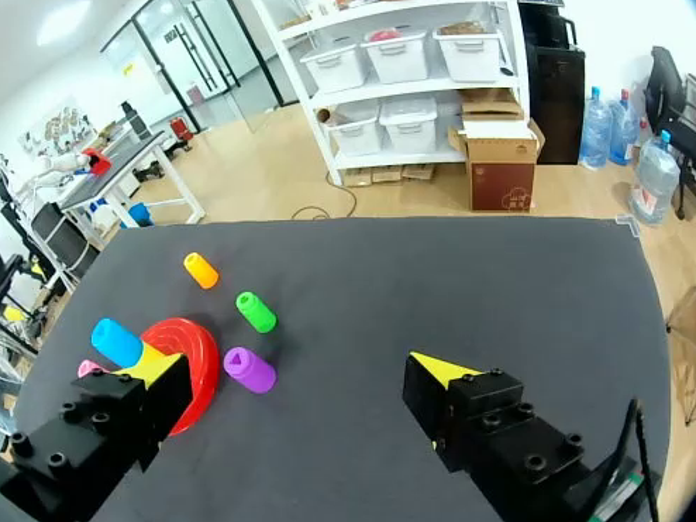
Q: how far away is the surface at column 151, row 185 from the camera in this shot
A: approx. 313 cm
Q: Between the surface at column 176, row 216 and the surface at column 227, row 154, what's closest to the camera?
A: the surface at column 176, row 216
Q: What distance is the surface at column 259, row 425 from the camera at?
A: approx. 27 cm
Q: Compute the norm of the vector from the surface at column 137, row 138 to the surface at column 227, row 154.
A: approx. 166 cm
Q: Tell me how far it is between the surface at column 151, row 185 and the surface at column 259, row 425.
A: approx. 391 cm
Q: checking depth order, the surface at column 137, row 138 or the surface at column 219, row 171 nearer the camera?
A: the surface at column 219, row 171
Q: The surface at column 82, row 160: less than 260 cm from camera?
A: yes
